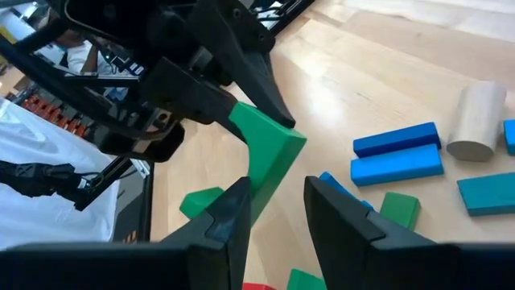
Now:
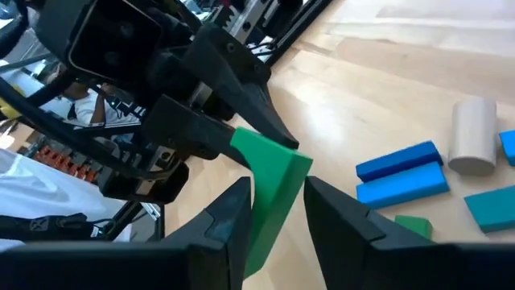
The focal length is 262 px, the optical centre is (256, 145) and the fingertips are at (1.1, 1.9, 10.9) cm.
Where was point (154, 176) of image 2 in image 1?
[150, 137]
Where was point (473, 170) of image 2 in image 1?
[470, 155]
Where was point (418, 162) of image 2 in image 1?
[416, 142]
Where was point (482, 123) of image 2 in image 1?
[488, 109]
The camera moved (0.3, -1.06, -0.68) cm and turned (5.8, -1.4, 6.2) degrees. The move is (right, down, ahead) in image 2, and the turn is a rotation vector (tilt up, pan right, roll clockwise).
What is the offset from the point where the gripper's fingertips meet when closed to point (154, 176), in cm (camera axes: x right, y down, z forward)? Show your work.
Match in image 1: (150, 137)
Lens distortion: small
Corrected for the turn = (150, 137) rotated by (-5.8, 1.4, -6.2) degrees = (158, 175)
Parallax in x = 158 - 154 = 4 px, too small to triangulate
Depth by eye ≈ 18.2 cm
Right of the camera = (x - centre x) × depth / focal length = (154 - 256) × 18.2 / 262 = -7.1 cm
Down from the camera = (y - centre y) × depth / focal length = (176 - 145) × 18.2 / 262 = 2.2 cm
From the fingertips = (right, down, depth) - fingertips = (-7.1, 2.2, 18.2) - (1.1, 1.9, 10.9) = (-8.2, 0.3, 7.3) cm
Is that point where the fingertips would close? no
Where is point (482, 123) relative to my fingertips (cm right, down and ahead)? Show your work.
Match in image 1: (488, 109)
Lens distortion: small, but the parallax is too slight for a reliable depth
Depth by eye ≈ 20.8 cm
Right of the camera ≈ 18.2 cm
Down from the camera ≈ -1.7 cm
From the fingertips = (right, down, depth) - fingertips = (18.2, -1.7, 20.8) - (1.1, 1.9, 10.9) = (17.1, -3.6, 9.9) cm
Is that point where the fingertips would close? no
